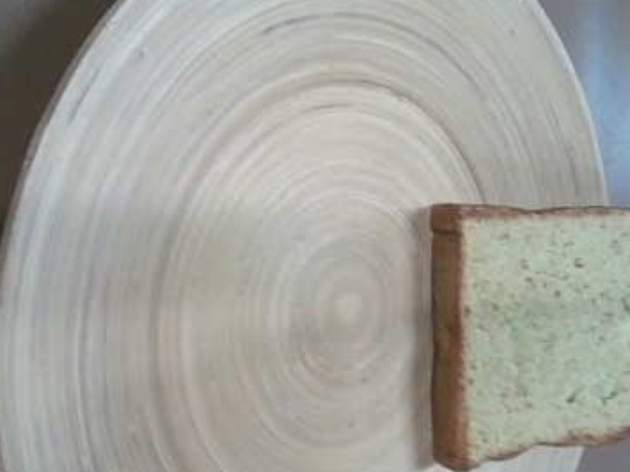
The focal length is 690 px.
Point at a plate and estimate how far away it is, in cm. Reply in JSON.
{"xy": [330, 68], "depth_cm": 25.5}
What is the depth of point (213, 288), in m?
0.24
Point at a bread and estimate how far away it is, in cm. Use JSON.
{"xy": [567, 311], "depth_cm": 31.1}
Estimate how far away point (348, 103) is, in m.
0.27
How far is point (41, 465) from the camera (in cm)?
18.6
